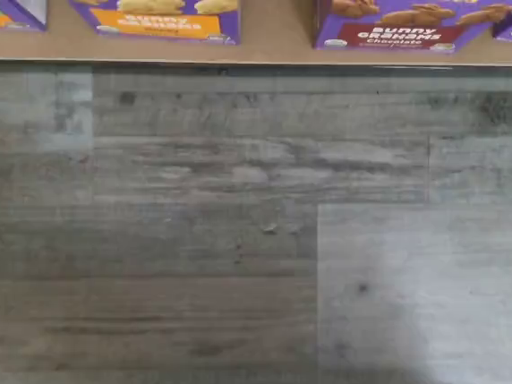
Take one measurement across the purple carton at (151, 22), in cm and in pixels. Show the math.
Physical size ≈ 13.6 cm
Endpoints: (88, 22), (239, 22)
Apparent size = 239 − 88 = 151 px
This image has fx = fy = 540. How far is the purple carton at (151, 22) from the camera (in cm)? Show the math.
Depth = focal length × physical size / apparent size = 540 × 13.6 / 151 = 48.6 cm
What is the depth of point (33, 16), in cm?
49.0
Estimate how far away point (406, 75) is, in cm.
60.4
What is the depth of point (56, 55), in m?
0.53
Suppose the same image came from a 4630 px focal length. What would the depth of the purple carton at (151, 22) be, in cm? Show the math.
Depth = focal length × physical size / apparent size = 4630 × 13.6 / 151 = 417.0 cm
